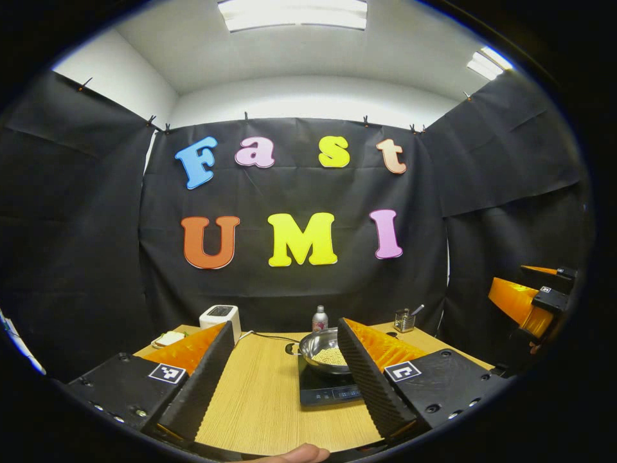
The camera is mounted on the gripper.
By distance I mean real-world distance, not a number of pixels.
| d(the point at (436, 255), the point at (154, 203)) | 1603 mm |
| camera depth of the point at (323, 357) | 479 mm |
| the point at (301, 217) observed depth | 1056 mm |
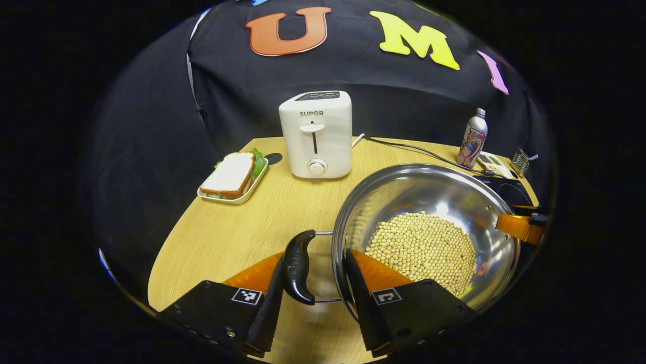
| d(the point at (214, 157), the point at (214, 200)) | 417 mm |
| camera depth of the point at (313, 269) | 169 mm |
| the point at (382, 240) observed depth | 185 mm |
